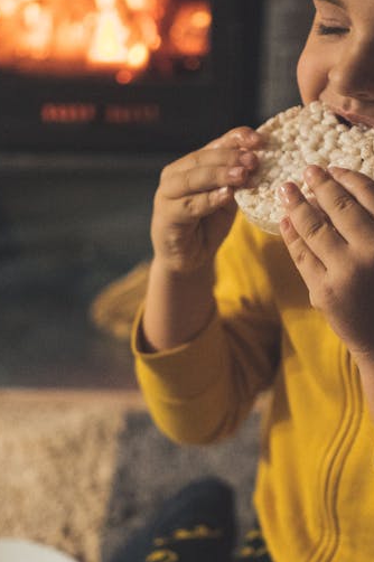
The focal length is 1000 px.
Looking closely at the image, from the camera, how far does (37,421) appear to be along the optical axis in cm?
155

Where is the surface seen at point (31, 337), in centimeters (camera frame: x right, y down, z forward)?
(-28, 10, 179)

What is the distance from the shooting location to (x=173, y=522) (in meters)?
1.15

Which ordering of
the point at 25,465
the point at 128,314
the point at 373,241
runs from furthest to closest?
the point at 128,314, the point at 25,465, the point at 373,241

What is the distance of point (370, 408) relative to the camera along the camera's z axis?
2.44ft

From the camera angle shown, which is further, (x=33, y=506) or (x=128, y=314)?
(x=128, y=314)

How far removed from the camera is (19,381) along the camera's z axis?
1.67m

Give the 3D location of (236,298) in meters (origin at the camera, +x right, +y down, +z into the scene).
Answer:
(0.05, 0.02, 0.99)

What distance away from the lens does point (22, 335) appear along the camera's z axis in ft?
5.91

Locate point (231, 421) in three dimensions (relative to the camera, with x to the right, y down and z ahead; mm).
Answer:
(45, 144, 1012)

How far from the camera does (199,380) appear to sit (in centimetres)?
95

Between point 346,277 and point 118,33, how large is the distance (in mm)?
1304

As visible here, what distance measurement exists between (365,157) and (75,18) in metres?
1.25

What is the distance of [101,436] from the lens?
1.51 meters

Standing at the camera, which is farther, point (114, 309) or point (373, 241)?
point (114, 309)

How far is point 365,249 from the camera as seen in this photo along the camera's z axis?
68 centimetres

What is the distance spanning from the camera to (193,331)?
0.93 metres

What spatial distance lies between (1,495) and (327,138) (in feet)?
2.68

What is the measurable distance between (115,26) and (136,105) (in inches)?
5.9

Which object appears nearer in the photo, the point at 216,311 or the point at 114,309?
the point at 216,311

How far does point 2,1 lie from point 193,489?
1057 millimetres

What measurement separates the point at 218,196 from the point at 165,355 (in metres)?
0.19

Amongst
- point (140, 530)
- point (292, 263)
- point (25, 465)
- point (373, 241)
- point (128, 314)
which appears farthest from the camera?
point (128, 314)
